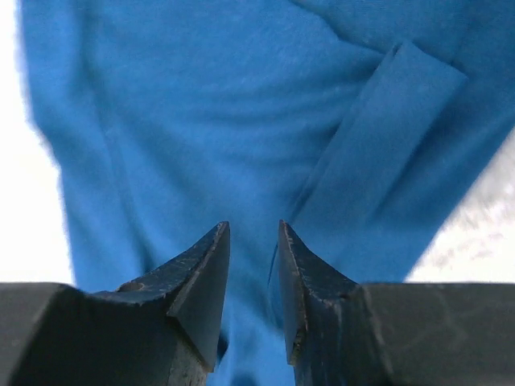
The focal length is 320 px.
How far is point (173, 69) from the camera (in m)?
0.158
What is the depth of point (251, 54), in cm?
15.1
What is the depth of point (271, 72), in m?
0.152
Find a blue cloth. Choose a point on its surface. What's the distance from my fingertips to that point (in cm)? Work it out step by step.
Where the fingertips would meet: at (252, 230), depth: about 14.9 cm
Blue cloth: at (346, 120), depth: about 15.0 cm
Ahead = object depth - fingertip depth = 15.0 - 14.9 = 0.1 cm
Right of the fingertips: about 4.5 cm
Down from the fingertips: about -5.2 cm
Total distance = sqrt(ahead^2 + right^2 + down^2) = sqrt(0.1^2 + 4.5^2 + (-5.2)^2) = 6.9 cm
